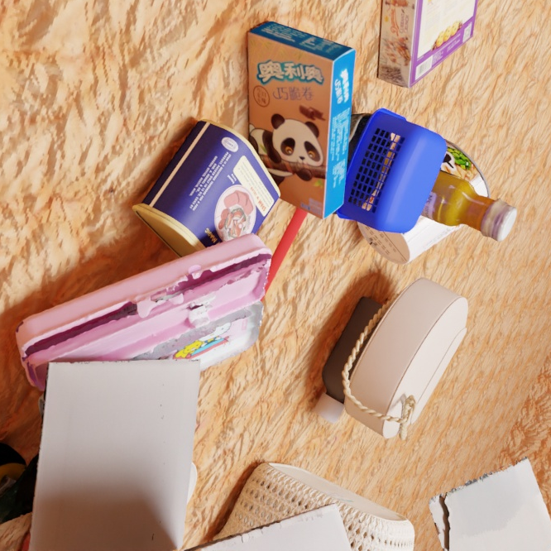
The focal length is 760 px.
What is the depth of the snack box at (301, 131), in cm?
64.7
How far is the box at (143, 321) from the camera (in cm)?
60.4
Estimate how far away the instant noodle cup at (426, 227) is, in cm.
91.6
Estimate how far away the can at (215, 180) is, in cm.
62.5
